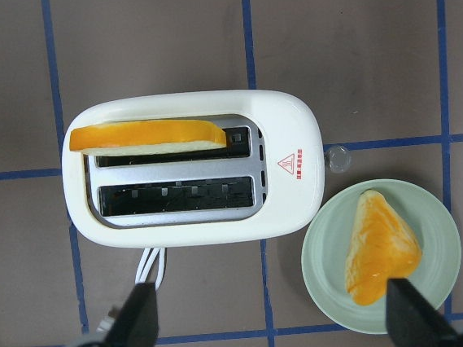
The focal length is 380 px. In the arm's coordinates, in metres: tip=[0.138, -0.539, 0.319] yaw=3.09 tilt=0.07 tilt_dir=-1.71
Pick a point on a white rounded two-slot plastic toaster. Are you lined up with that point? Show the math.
White rounded two-slot plastic toaster: pixel (256, 188)
Where the gripper would land: (254, 213)
Error right in the image: about 0.002 m
Error up in the image: about 0.020 m
Image right, in the arm's axes = (cos(yaw), sin(yaw)) = (cos(3.09), sin(3.09)) = (-0.999, 0.052)
Image up, in the arm's axes = (-sin(yaw), cos(yaw)) = (-0.052, -0.999)
Move = error right * image right + error up * image up = 0.002 * (-0.999, 0.052) + 0.020 * (-0.052, -0.999) = (-0.003, -0.020) m
Target = tip + move = (0.138, -0.539) + (-0.003, -0.020) = (0.135, -0.559) m
Distance to move = sqrt((-0.003)^2 + (-0.020)^2) = 0.02022 m
Lined up (within 0.02 m)? 0.02022 >= 0.02, so no
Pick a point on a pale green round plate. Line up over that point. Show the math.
Pale green round plate: pixel (326, 240)
Where the gripper would land: (254, 213)
Error right in the image: about 0.097 m
Error up in the image: about -0.071 m
Image right, in the arm's axes = (cos(yaw), sin(yaw)) = (cos(3.09), sin(3.09)) = (-0.999, 0.052)
Image up, in the arm's axes = (-sin(yaw), cos(yaw)) = (-0.052, -0.999)
Move = error right * image right + error up * image up = 0.097 * (-0.999, 0.052) + (-0.071) * (-0.052, -0.999) = (-0.093, 0.076) m
Target = tip + move = (0.138, -0.539) + (-0.093, 0.076) = (0.045, -0.463) m
Distance to move = sqrt((-0.093)^2 + 0.076^2) = 0.120 m
Lined up before moving (within 0.02 m)? 0.120 >= 0.02, so no
